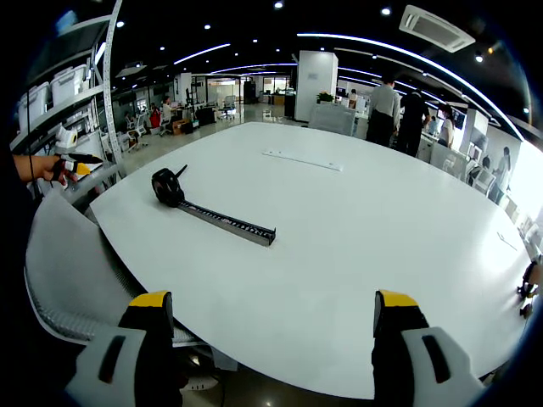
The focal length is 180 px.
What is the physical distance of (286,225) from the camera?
0.356m

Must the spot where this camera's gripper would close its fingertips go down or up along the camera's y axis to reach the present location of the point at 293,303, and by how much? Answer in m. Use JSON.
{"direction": "down", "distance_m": 0.071}

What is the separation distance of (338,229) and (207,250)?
0.853 feet

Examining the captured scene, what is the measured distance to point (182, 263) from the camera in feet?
0.883

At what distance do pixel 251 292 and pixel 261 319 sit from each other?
0.148ft

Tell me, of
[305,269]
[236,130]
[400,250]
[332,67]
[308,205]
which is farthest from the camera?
[332,67]

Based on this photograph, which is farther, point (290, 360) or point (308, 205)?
point (308, 205)

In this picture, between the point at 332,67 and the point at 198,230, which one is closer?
the point at 198,230

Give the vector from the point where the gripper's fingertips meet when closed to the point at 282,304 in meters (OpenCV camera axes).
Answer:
(0.005, 0.071, 0.100)

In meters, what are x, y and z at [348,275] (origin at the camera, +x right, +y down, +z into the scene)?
(0.120, 0.109, 0.263)

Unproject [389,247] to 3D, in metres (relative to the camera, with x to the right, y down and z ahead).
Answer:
(0.237, 0.077, 0.311)

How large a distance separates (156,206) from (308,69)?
5935mm

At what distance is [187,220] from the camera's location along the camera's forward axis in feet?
1.172

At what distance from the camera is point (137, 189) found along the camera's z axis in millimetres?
460

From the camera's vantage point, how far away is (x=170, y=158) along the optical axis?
2.140 ft

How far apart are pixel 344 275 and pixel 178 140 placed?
4.287 meters

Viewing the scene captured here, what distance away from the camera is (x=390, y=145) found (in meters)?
2.283

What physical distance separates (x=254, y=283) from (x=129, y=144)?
5036 mm

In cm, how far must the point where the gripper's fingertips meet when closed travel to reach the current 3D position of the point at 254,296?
13.0

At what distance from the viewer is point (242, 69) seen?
15.676 feet

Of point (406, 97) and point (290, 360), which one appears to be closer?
point (290, 360)

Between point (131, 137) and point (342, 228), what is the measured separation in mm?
5039

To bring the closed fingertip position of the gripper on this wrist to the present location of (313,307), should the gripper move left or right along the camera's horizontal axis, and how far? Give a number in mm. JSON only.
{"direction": "right", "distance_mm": 50}

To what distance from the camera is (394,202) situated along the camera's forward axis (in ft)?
1.458

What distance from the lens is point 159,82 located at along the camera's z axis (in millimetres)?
4172

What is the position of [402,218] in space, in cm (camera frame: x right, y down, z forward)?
(33.6, 2.2, 38.7)

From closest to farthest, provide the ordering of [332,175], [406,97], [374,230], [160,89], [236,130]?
[374,230]
[332,175]
[236,130]
[406,97]
[160,89]
